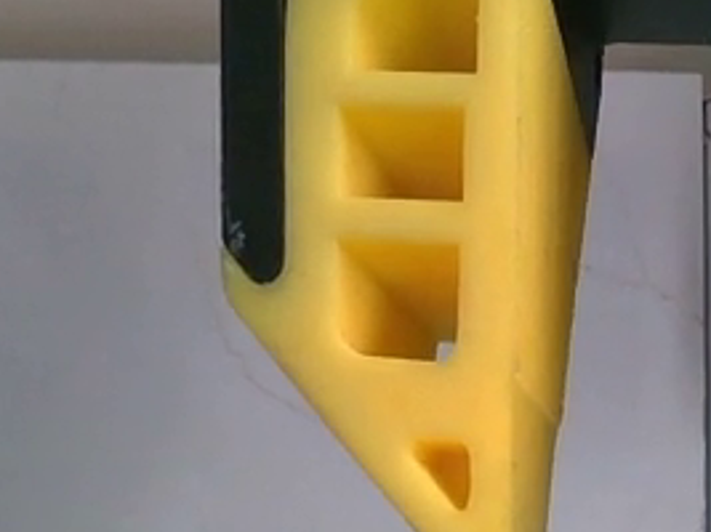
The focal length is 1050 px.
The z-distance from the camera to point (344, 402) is 9 cm.
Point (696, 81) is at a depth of 75 cm.
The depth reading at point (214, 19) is 86 cm.
